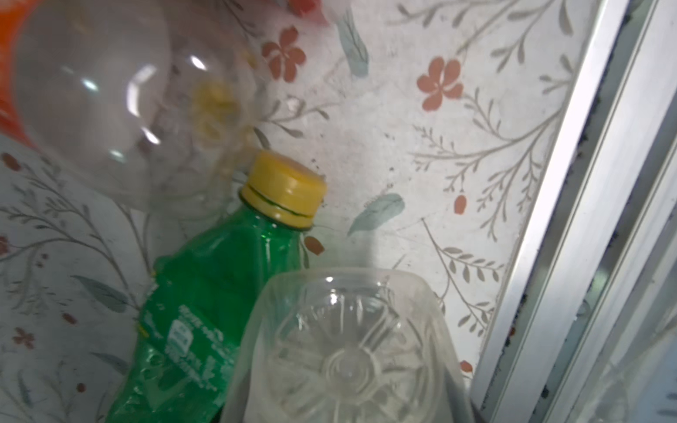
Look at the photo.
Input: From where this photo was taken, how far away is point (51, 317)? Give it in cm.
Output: 17.0 cm
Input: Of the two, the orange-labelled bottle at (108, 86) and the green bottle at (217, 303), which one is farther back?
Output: the green bottle
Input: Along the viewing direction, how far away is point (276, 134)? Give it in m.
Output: 0.128 m
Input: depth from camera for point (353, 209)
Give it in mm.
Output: 136 mm
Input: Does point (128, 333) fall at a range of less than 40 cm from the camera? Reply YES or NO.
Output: YES
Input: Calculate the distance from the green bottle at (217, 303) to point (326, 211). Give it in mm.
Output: 58 mm
